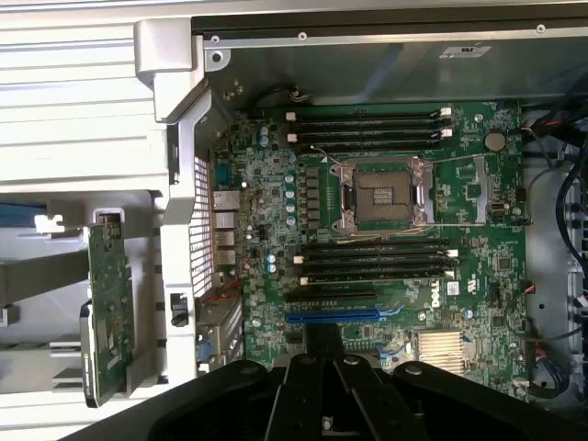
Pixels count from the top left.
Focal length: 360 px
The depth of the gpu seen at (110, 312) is 12.6 inches.
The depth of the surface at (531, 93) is 13.2 inches.
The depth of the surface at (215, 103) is 9.2 inches.
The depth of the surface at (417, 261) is 13.8 inches.
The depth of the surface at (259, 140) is 13.9 inches.
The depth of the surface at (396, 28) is 8.1 inches.
